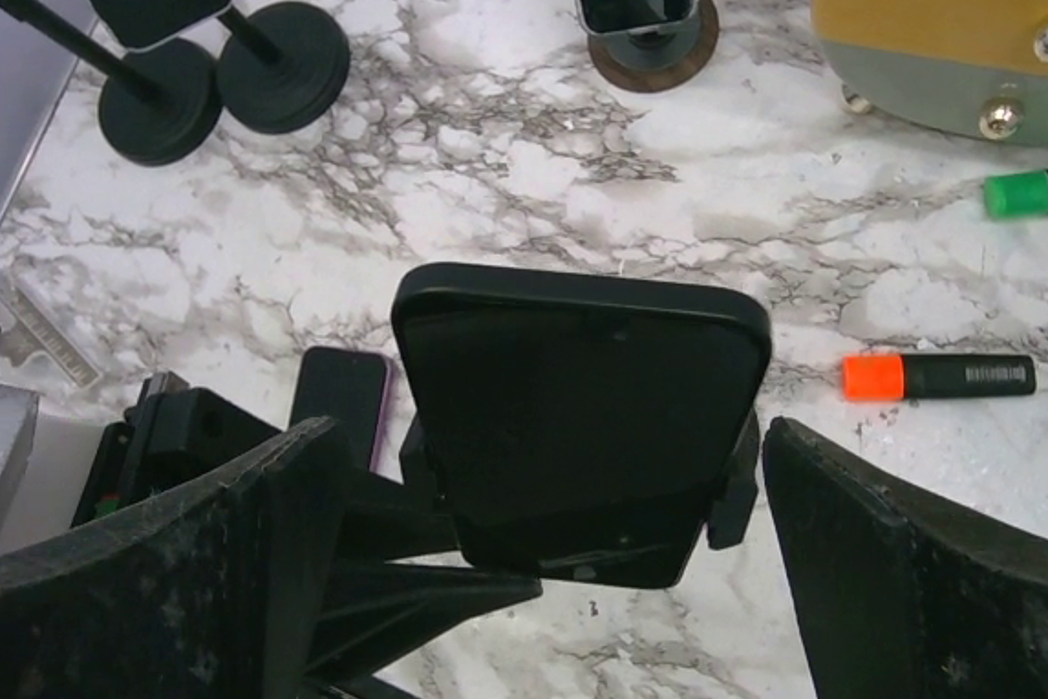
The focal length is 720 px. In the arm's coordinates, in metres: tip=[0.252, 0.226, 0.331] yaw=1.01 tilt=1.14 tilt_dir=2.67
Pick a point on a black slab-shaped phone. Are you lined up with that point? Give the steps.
Black slab-shaped phone: at (584, 403)
Going straight down, the gripper lands at: (569, 447)
Error right in the image ≈ 0.005 m
Error up in the image ≈ 0.008 m
Image right, in the arm's axes = (cos(yaw), sin(yaw)) = (cos(1.01), sin(1.01)) = (0.532, 0.847)
Image up, in the arm's axes = (-sin(yaw), cos(yaw)) = (-0.847, 0.532)
Move = error right · image right + error up · image up = 0.005 · (0.532, 0.847) + 0.008 · (-0.847, 0.532) = (-0.004, 0.008) m
New position = tip + move = (0.252, 0.226) + (-0.004, 0.008) = (0.248, 0.234) m
Length of the move = √((-0.004)² + 0.008²) = 0.009 m
Lined up (within 0.02 m)? 0.009 < 0.02, so yes
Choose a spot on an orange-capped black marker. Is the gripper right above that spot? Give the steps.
Orange-capped black marker: at (876, 376)
Going straight down, the gripper lands at: (569, 447)
Error right in the image ≈ 0.123 m
Error up in the image ≈ 0.070 m
Image right, in the arm's axes = (cos(yaw), sin(yaw)) = (cos(1.01), sin(1.01)) = (0.532, 0.847)
Image up, in the arm's axes = (-sin(yaw), cos(yaw)) = (-0.847, 0.532)
Move = error right · image right + error up · image up = 0.123 · (0.532, 0.847) + 0.070 · (-0.847, 0.532) = (0.006, 0.141) m
New position = tip + move = (0.252, 0.226) + (0.006, 0.141) = (0.258, 0.367) m
Length of the move = √(0.006² + 0.141²) = 0.141 m
Lined up (within 0.02 m)? 0.141 ≥ 0.02, so no
